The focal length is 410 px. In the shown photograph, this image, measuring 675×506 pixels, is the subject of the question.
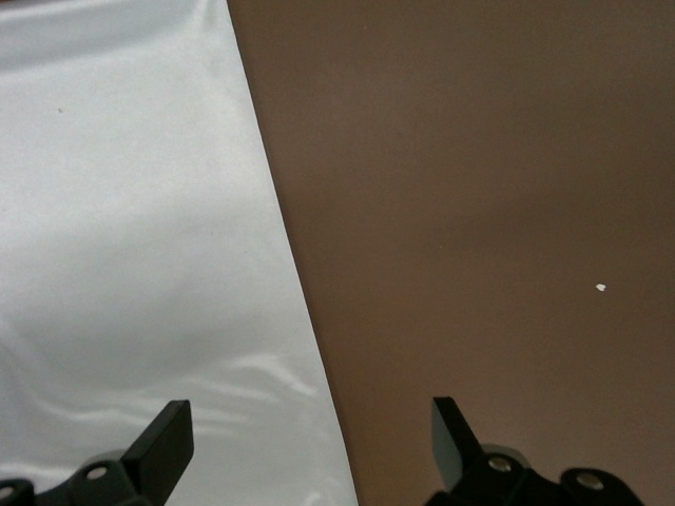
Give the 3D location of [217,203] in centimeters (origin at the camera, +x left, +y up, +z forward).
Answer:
(10.6, 4.4, 35.3)

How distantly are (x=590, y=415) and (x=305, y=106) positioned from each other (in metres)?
0.457

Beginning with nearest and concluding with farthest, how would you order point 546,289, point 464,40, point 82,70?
point 82,70, point 464,40, point 546,289

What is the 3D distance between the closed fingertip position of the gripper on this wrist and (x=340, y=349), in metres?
0.238

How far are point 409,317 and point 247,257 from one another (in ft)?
0.548

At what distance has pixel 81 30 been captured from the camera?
0.310 metres

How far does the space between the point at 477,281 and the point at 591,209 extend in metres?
0.136

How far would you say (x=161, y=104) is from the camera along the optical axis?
33.0cm

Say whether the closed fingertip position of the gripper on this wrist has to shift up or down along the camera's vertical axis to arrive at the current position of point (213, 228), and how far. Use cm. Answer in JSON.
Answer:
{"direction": "up", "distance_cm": 8.3}

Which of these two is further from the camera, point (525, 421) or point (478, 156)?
point (525, 421)

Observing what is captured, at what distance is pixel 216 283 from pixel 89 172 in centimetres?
13.8

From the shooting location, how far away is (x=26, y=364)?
0.358 metres

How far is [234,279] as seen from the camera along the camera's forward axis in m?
0.369

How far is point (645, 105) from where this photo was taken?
1.282 ft

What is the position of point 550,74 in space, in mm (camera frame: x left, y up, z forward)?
(-193, 166, 372)

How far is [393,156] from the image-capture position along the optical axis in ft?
1.206

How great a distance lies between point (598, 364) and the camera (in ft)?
1.467

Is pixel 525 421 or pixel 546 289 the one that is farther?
pixel 525 421

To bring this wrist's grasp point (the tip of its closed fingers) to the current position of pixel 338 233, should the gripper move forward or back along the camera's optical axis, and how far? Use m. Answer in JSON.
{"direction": "forward", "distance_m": 0.211}

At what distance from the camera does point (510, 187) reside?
38.9 cm

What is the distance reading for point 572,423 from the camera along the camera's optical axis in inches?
18.10

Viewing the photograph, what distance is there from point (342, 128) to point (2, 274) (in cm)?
31.3

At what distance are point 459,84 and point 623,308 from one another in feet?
0.981

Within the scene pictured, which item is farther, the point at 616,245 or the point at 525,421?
the point at 525,421

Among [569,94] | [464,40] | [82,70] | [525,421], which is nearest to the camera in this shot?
[82,70]

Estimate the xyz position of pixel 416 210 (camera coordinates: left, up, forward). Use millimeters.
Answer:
(-71, 41, 381)

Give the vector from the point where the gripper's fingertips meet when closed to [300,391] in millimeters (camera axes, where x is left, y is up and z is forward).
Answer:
(28, -75, 237)
